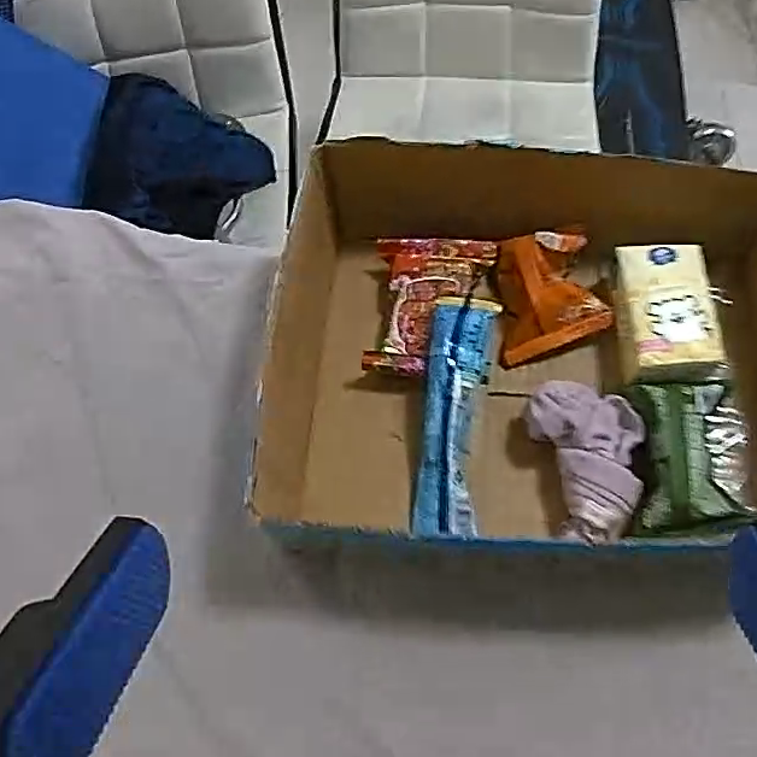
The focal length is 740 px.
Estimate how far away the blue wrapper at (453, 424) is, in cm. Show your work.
Real size: about 14.8 cm
Endpoints: (443, 536), (466, 300)
Size in the image = sqrt((466 - 443)^2 + (536 - 300)^2) = 237 px
Distance = focal length * real size / size in the image = 740 * 14.8 / 237 = 46.2 cm
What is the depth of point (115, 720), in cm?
37.9
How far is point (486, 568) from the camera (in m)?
0.445
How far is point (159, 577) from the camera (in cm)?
10.7
